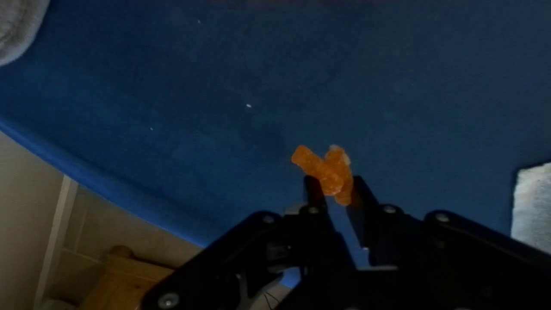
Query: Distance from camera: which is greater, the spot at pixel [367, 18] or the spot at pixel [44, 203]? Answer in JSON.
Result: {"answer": "spot at pixel [44, 203]"}
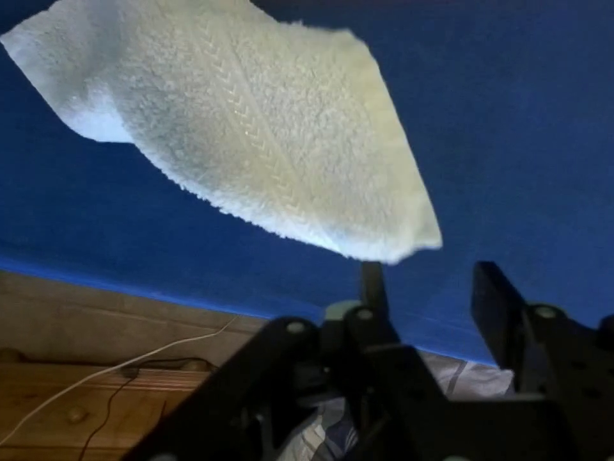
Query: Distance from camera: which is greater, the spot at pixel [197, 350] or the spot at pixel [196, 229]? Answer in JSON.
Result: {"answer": "spot at pixel [197, 350]"}
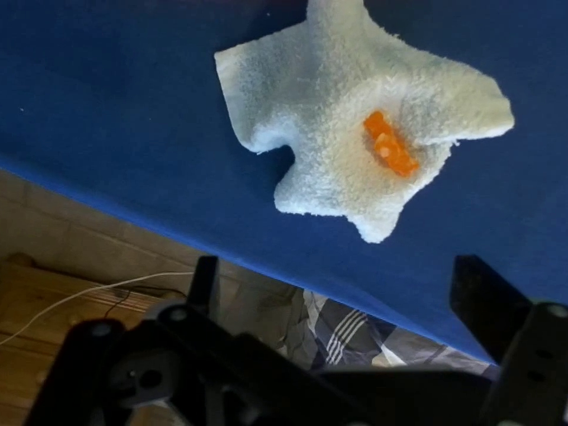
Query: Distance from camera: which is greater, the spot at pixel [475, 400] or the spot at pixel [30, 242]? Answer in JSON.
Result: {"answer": "spot at pixel [30, 242]"}
